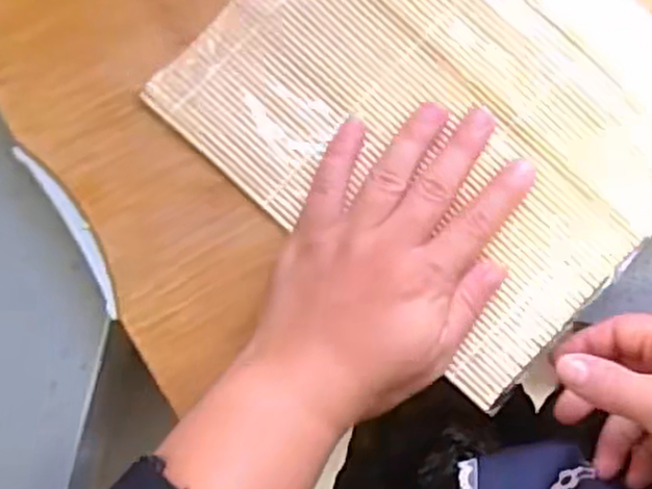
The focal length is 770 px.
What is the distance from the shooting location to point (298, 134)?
388 mm

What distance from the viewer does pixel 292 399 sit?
1.079 feet

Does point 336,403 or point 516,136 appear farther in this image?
point 516,136

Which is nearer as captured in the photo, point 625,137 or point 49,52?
point 625,137

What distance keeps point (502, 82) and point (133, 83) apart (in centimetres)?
18.1

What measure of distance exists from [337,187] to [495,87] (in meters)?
0.093

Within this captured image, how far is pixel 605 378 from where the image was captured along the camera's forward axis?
0.339m

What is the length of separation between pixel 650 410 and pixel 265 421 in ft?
0.531

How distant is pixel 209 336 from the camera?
39.5 cm

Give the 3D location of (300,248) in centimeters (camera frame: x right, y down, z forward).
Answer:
(-0.9, 0.1, 36.8)

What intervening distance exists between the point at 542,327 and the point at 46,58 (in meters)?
0.274

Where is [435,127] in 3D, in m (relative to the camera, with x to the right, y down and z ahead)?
(0.055, -0.058, 0.370)

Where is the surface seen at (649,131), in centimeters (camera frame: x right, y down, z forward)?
(16.1, -5.7, 35.7)

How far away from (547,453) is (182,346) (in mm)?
184

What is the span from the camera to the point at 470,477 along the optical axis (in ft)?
1.149

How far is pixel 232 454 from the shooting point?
0.317m

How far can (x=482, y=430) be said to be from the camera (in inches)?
19.68

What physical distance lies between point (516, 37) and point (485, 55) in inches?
0.70

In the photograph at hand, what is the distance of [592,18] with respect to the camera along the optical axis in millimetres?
364

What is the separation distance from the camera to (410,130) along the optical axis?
0.369 meters

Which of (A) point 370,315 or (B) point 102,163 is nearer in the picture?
(A) point 370,315
